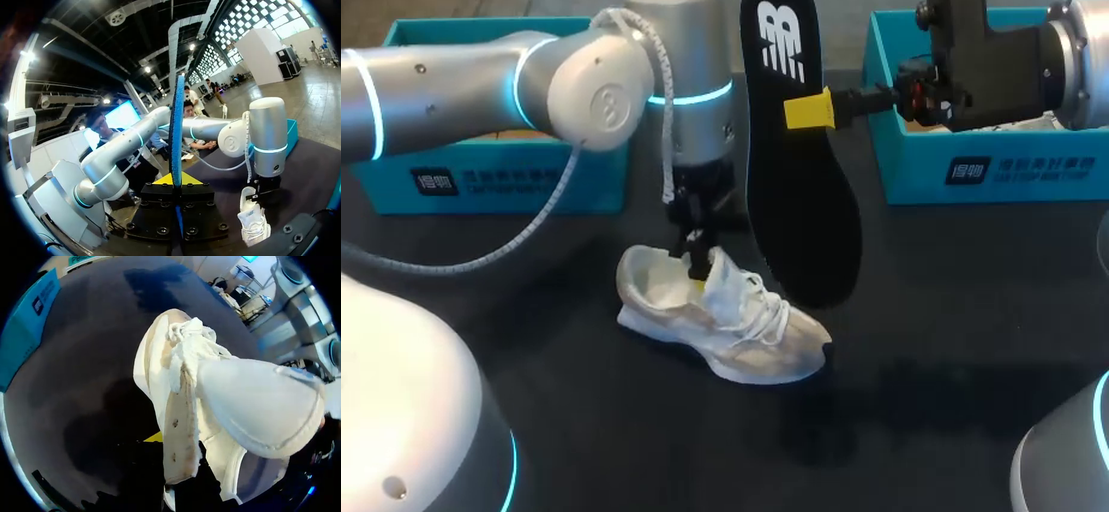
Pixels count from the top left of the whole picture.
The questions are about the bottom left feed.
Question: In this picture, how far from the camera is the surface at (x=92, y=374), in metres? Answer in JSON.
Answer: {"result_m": 0.150}

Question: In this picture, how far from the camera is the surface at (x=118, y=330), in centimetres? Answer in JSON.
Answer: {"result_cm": 17.7}

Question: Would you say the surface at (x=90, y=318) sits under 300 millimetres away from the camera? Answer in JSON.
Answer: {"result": true}

